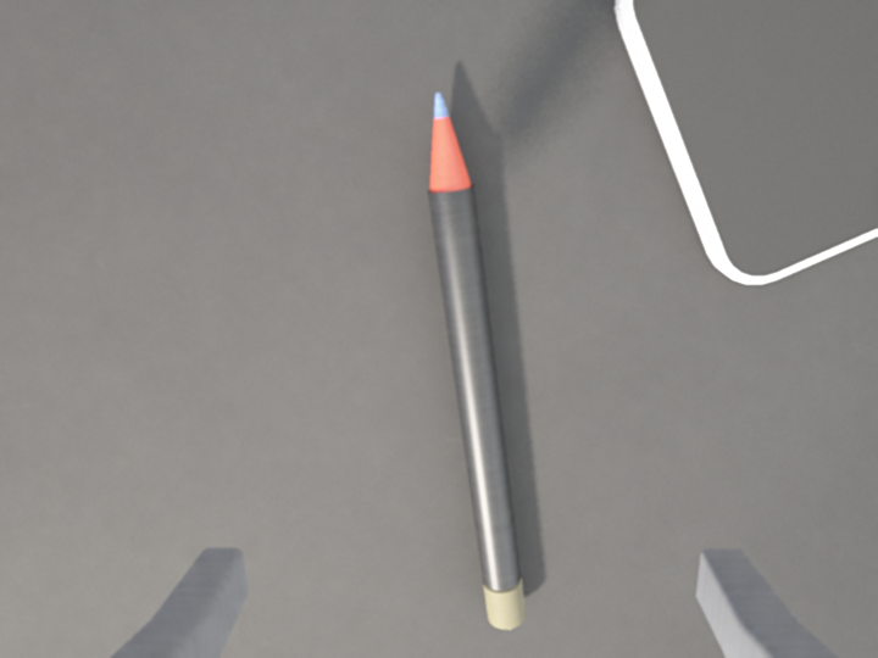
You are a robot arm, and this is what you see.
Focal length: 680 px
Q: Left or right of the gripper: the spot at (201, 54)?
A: Left
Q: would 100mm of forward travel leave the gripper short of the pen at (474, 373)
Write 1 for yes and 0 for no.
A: 0
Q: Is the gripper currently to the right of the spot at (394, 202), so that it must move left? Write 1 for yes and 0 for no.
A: 1
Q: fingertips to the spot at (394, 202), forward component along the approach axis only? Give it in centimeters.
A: 6.3cm
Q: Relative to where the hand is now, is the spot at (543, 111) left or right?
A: Right
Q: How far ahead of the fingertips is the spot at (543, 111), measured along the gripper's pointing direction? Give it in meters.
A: 0.063m
